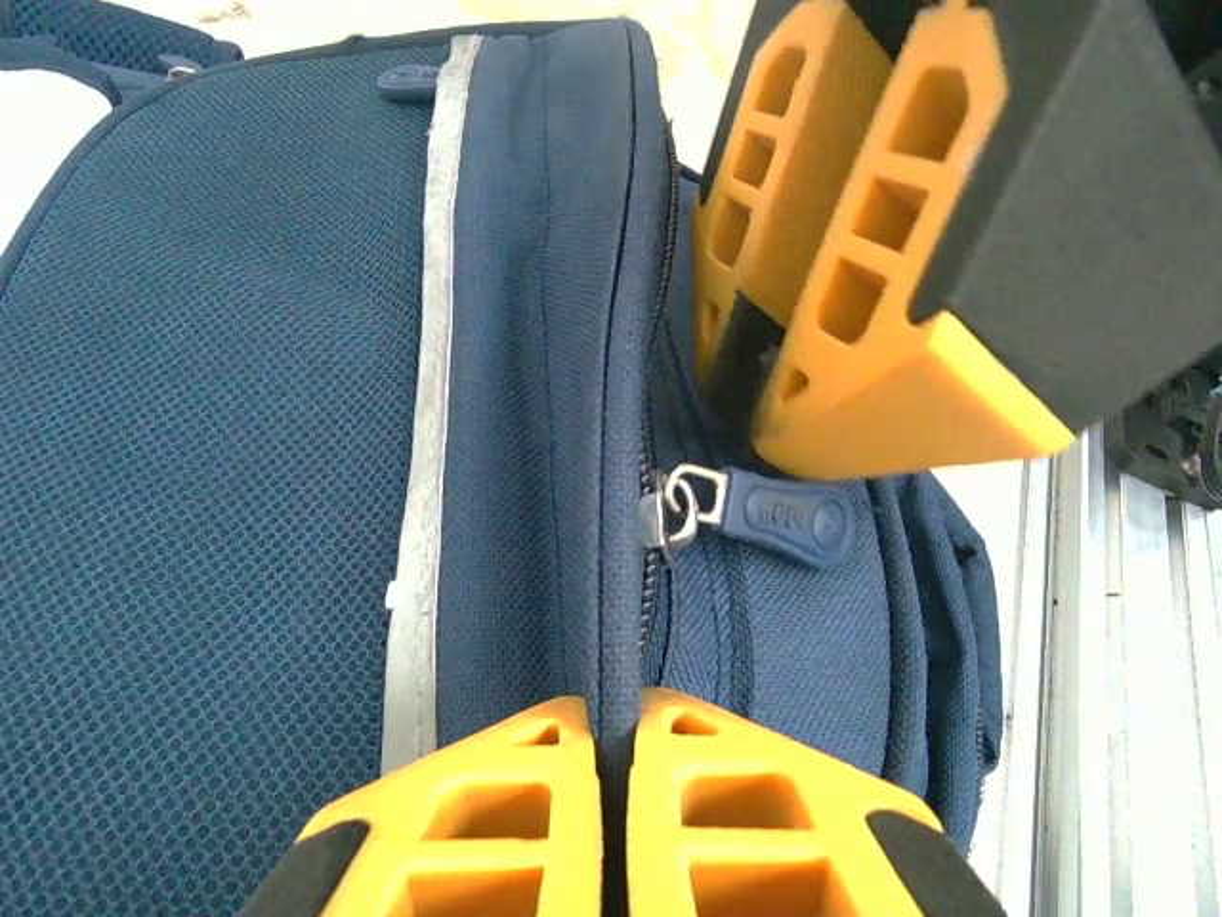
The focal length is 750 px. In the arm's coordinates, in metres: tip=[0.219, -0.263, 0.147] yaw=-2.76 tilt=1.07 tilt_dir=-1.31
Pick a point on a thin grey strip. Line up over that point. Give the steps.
Thin grey strip: pixel (409, 705)
Going straight down, the gripper lands at: (609, 725)
Gap right in the image: about -0.026 m
Gap up in the image: about 0.007 m
Image right, in the arm's axes = (cos(yaw), sin(yaw)) = (cos(-2.76), sin(-2.76)) = (-0.928, -0.372)
Image up, in the arm's axes = (-sin(yaw), cos(yaw)) = (0.372, -0.928)
Move = gap right * image right + gap up * image up = -0.026 * (-0.928, -0.372) + 0.007 * (0.372, -0.928) = (0.027, 0.003) m
Target = tip + move = (0.219, -0.263) + (0.027, 0.003) = (0.246, -0.260) m
Length of the move = sqrt(0.027^2 + 0.003^2) = 0.027 m
Lined up before moving (within 0.02 m)? 0.027 >= 0.02, so no
